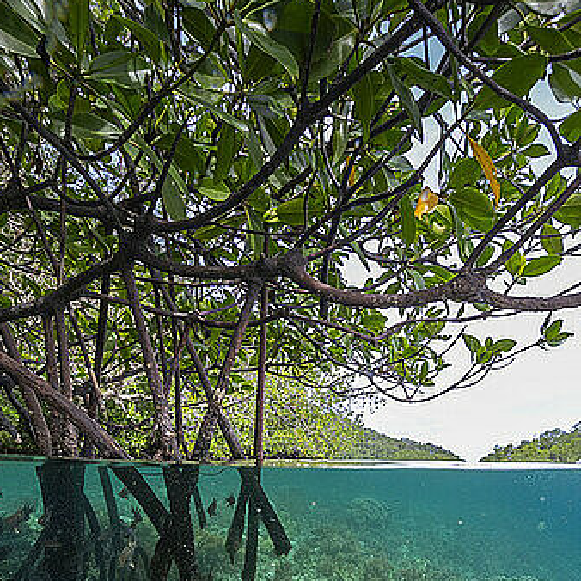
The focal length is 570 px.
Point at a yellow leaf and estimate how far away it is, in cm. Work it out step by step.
Location: (487, 167)
Edge pixels: (471, 138), (499, 200)
Span in the image = sqrt((499 - 471)^2 + (200 - 138)^2) = 68 px
Real span ≈ 7.9 cm
Depth = focal length * real span / span in the image = 570 * 7.9 / 68 = 66.2 cm
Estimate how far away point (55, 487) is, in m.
1.362
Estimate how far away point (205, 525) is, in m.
1.533
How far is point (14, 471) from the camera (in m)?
1.404
